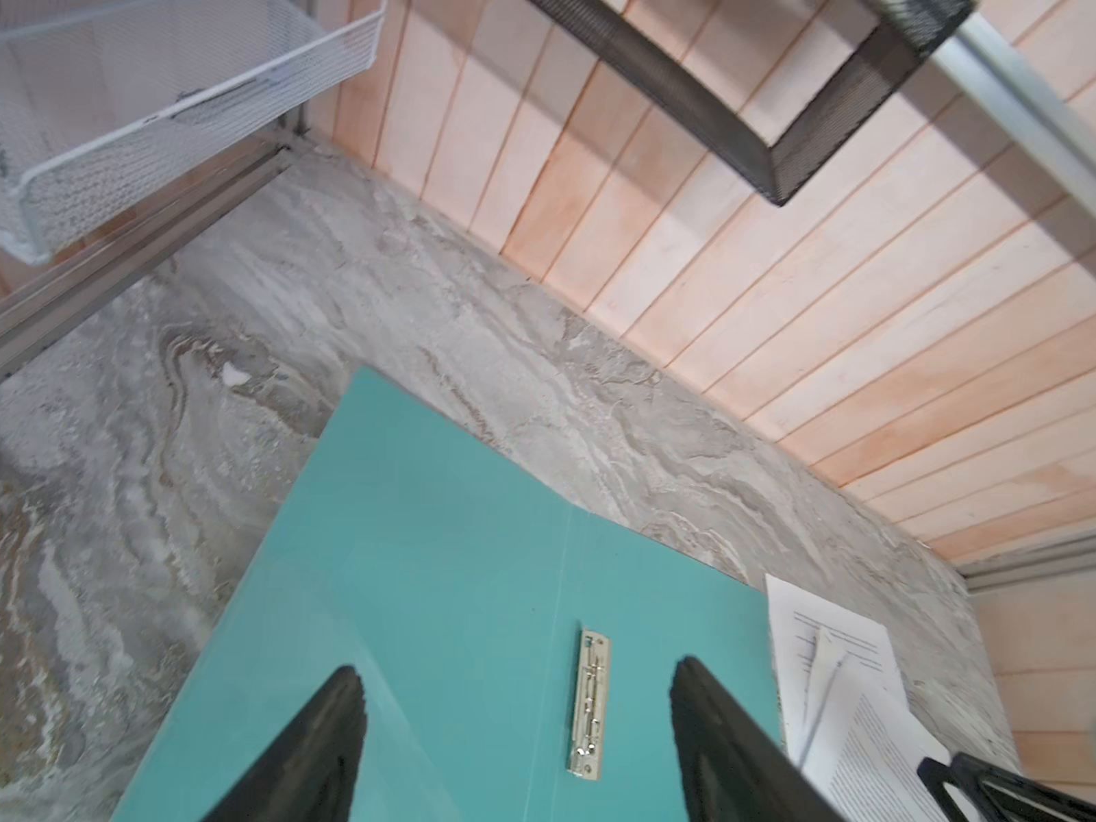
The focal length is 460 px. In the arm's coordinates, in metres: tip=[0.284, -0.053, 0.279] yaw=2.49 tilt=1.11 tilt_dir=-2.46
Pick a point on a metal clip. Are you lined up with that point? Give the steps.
Metal clip: pixel (596, 646)
Going straight down, the gripper lands at: (333, 732)
Offset right in the picture ~ 0.204 m
Offset up in the picture ~ 0.060 m
Picture right, in the arm's axes = (cos(yaw), sin(yaw)) = (cos(2.49), sin(2.49)) = (-0.795, 0.606)
Picture up, in the arm's axes = (-sin(yaw), cos(yaw)) = (-0.606, -0.795)
Move = offset right * picture right + offset up * picture up = 0.204 * (-0.795, 0.606) + 0.060 * (-0.606, -0.795) = (-0.199, 0.076) m
Goal = tip + move = (0.284, -0.053) + (-0.199, 0.076) = (0.085, 0.023) m
Distance to move = sqrt((-0.199)**2 + 0.076**2) = 0.213 m
Lined up (within 0.02 m)? 0.213 >= 0.02, so no
